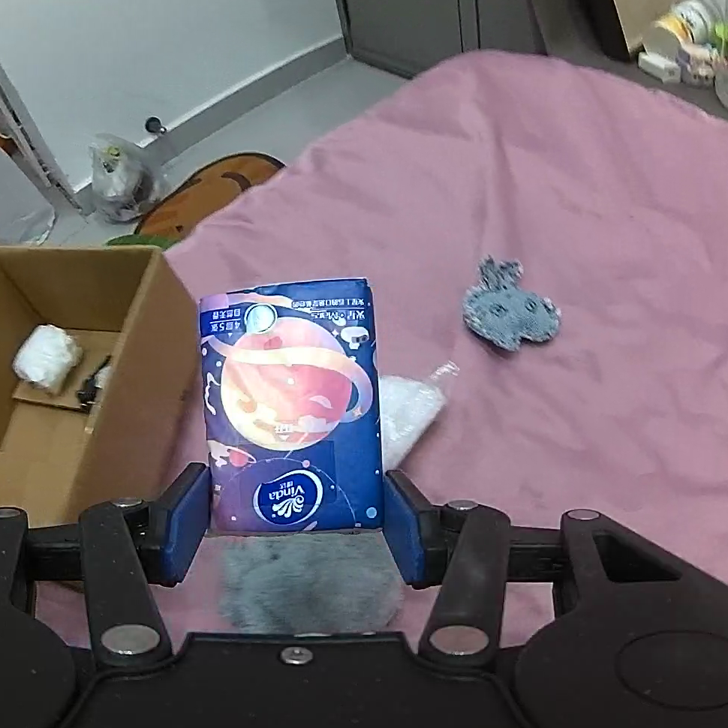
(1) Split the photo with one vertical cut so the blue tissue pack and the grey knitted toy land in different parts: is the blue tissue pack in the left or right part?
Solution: left
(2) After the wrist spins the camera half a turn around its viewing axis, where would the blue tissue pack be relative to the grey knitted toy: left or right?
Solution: right
